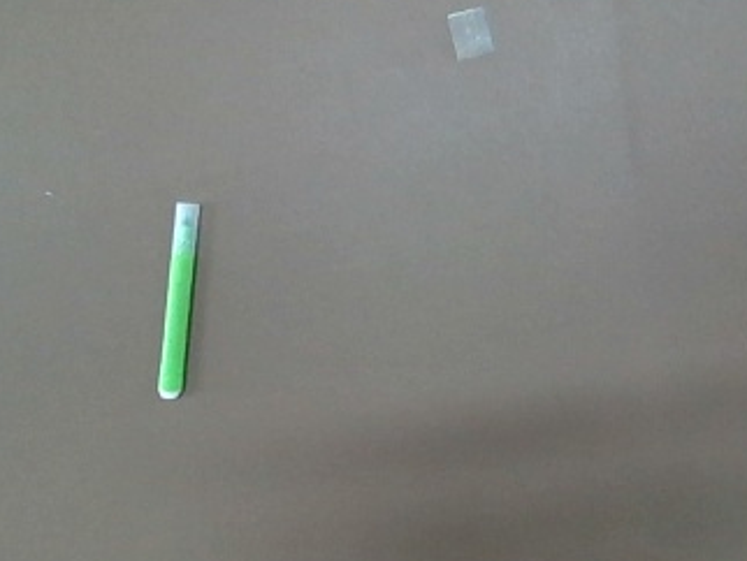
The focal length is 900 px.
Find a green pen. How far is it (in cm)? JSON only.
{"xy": [184, 226], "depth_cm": 59.7}
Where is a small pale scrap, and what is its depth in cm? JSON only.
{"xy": [469, 24], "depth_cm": 57.7}
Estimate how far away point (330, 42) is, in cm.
58.5
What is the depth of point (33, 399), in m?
0.617
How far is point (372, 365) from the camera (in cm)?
59.7
